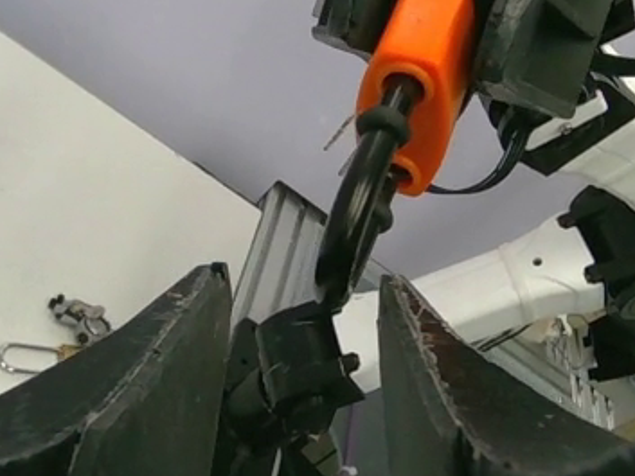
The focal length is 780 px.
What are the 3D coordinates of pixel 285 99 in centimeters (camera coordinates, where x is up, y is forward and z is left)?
(15.0, 83.8, 3.4)

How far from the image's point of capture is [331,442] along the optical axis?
723 millimetres

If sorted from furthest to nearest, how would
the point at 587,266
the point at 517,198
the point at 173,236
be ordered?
the point at 517,198, the point at 173,236, the point at 587,266

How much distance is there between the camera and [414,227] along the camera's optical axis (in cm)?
91.6

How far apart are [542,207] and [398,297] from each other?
2.611ft

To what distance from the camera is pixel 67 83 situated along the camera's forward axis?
0.79 metres

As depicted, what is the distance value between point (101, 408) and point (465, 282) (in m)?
0.51

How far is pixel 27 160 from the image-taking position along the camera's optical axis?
700mm

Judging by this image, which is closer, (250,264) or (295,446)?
(295,446)

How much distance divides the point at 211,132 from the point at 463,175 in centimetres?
28.5

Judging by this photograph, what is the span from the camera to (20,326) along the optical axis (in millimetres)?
610

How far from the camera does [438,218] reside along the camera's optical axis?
2.961ft

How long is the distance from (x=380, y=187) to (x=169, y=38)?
27.88 inches

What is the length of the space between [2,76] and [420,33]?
2.225ft

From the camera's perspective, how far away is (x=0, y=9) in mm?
806

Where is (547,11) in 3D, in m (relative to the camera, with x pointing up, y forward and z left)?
(0.057, 0.190, -0.058)

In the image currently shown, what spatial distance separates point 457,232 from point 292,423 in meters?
0.40

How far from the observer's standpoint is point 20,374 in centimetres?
58.1

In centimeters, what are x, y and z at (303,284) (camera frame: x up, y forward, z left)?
(-4.9, 83.7, 1.5)

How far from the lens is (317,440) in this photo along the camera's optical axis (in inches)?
27.92

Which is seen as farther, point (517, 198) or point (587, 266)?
point (517, 198)

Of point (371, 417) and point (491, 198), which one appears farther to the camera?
point (491, 198)

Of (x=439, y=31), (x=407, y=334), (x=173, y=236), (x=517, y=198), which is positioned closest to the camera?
(x=407, y=334)
